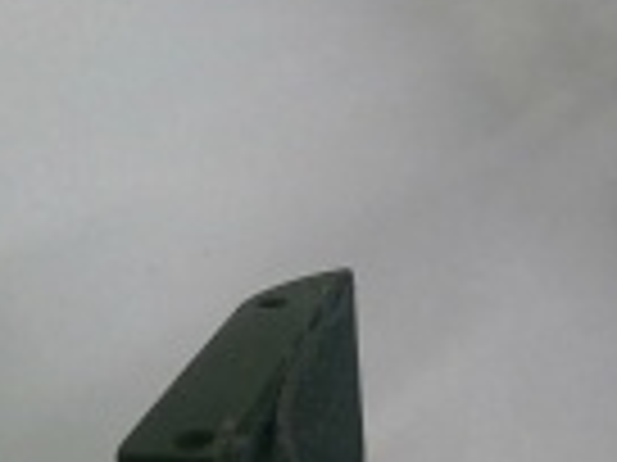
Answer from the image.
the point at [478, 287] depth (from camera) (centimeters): 18.6
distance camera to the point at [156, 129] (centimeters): 18.3
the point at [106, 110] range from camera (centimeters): 18.2
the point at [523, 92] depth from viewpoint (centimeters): 22.0
